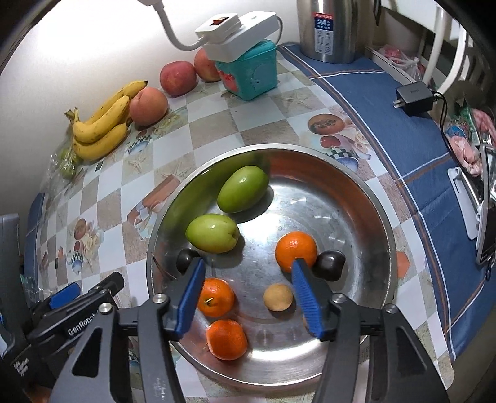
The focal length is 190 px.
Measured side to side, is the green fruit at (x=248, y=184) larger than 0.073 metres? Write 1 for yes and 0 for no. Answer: 0
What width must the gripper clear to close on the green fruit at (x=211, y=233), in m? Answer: 0.036
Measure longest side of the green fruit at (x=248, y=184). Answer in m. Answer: 0.055
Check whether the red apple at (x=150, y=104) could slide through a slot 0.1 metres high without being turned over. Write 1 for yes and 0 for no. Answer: 1
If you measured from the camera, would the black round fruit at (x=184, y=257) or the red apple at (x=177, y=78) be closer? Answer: black round fruit
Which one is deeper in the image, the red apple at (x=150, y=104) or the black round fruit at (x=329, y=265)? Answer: red apple
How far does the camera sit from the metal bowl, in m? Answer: 0.192
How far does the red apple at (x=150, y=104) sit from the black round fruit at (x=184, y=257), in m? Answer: 0.258
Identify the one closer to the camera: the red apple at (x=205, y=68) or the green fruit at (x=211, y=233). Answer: green fruit
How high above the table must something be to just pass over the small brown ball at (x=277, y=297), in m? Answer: 0.021
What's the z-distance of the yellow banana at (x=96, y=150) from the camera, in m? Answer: 0.280
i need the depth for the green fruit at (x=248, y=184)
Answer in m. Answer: 0.176
